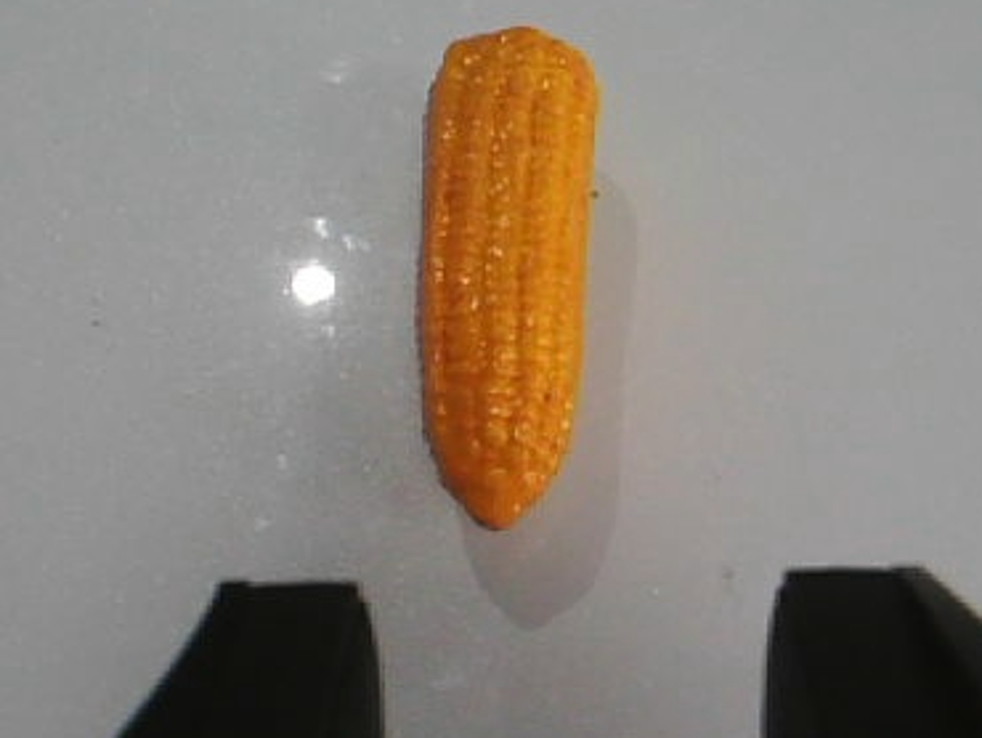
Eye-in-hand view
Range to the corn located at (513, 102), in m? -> around 0.336 meters
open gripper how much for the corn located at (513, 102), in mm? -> around 39 millimeters
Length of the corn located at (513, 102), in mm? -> around 132 millimeters
